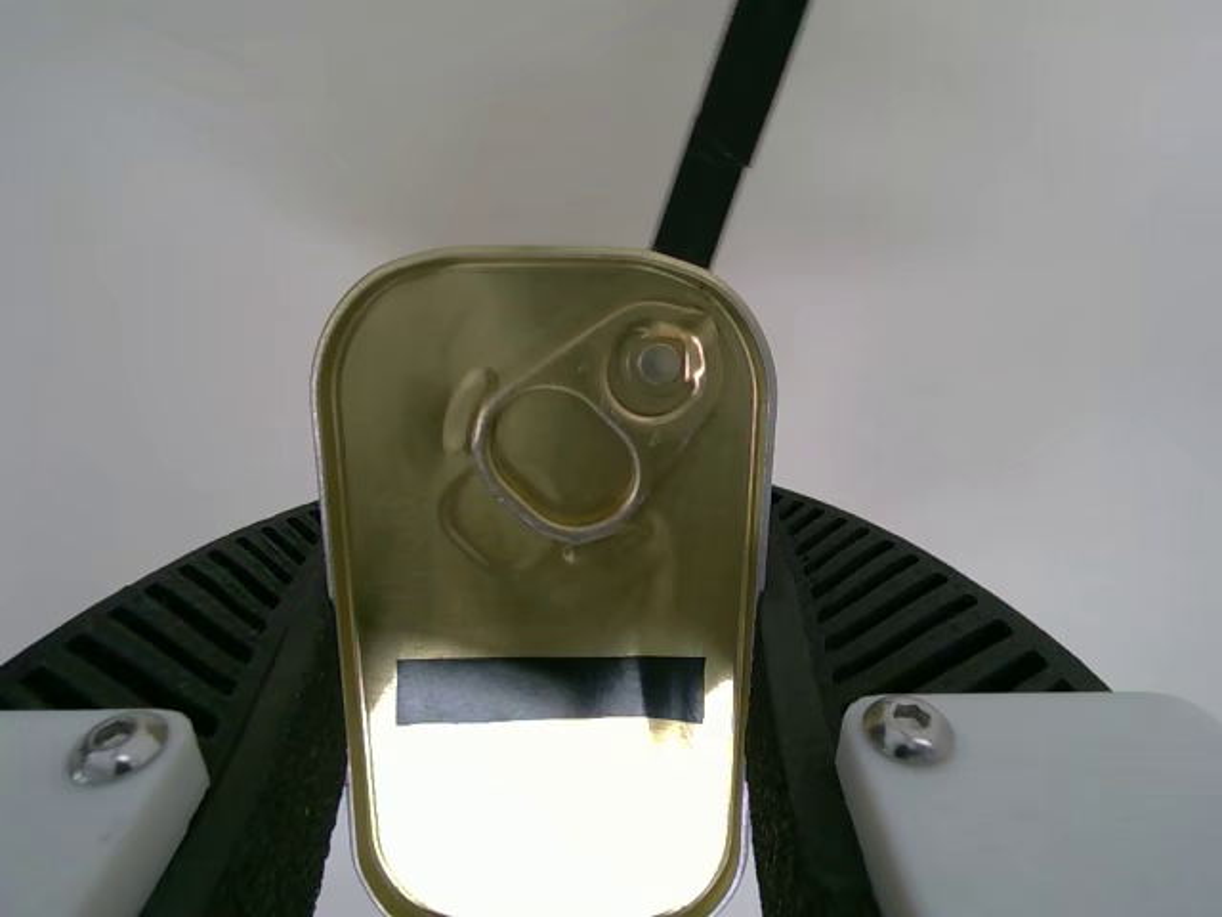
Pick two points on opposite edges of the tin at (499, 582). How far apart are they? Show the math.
Actual size ≈ 5.3 cm
Edges: (331, 582), (762, 582)
Apparent size = 762 - 331 = 431 px
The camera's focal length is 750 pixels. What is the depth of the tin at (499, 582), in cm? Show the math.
Depth = focal length × actual size / apparent size = 750 × 5.3 / 431 = 9.2 cm
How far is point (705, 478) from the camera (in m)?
0.091
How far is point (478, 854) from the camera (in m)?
0.097
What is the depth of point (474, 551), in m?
0.092
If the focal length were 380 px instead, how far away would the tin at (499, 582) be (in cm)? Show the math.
Depth = focal length × actual size / apparent size = 380 × 5.3 / 431 = 4.7 cm
